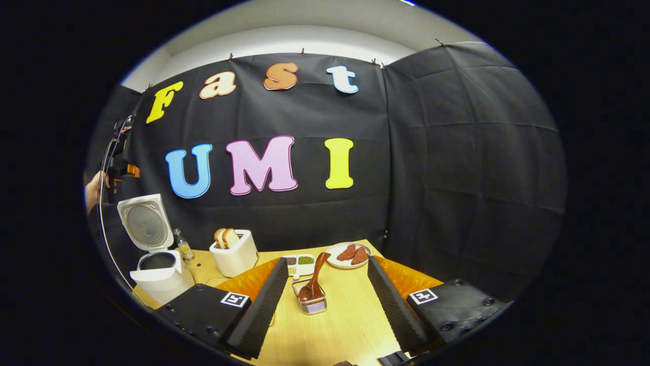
Q: Need to know the nearer one: the point at (398, 161) or the point at (279, 134).
a: the point at (398, 161)
b: the point at (279, 134)
A: b
Q: How far into the scene is the point at (199, 150), counting from the camera?
a: 68.0 centimeters
b: 136.5 centimeters
c: 16.9 centimeters
d: 33.9 centimeters
A: a
Q: For this image, determine the depth of the point at (417, 264).
a: 40.2 centimeters
b: 82.0 centimeters
A: b
Q: Taking depth into account, what's the distance between the point at (313, 281) and the point at (279, 134)?
a: 125.7 centimeters
b: 77.7 centimeters
A: b
Q: nearer the camera? the point at (216, 255) or the point at (424, 250)
a: the point at (216, 255)
b: the point at (424, 250)
A: a
